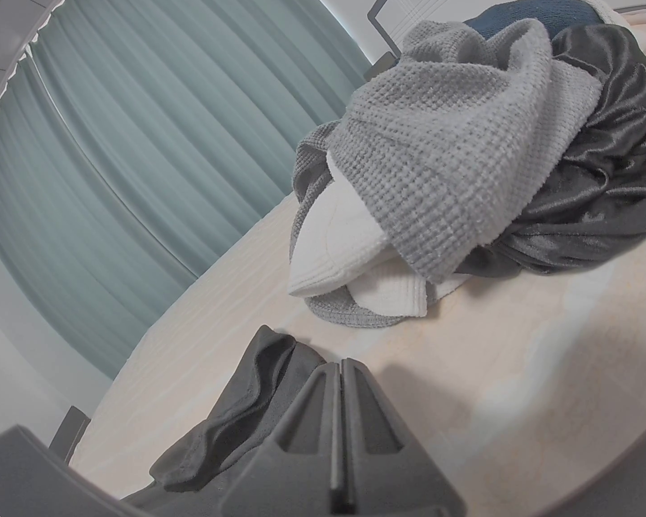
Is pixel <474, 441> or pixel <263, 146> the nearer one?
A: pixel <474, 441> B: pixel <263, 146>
A
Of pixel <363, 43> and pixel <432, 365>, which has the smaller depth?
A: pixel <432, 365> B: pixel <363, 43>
A
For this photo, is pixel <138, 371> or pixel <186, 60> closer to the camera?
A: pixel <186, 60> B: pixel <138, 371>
B
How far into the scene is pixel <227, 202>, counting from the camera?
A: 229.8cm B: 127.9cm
B
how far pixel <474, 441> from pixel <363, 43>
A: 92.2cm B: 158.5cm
B
